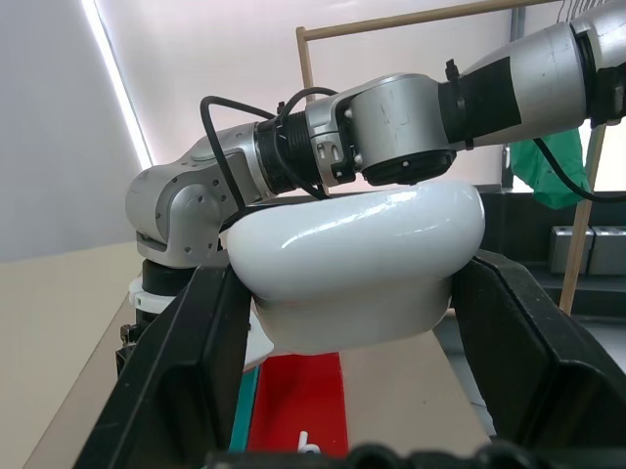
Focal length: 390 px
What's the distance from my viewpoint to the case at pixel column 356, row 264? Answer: Roughly 7.7 centimeters from the viewpoint.
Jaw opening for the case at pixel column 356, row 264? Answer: Around 4.7 centimeters across.
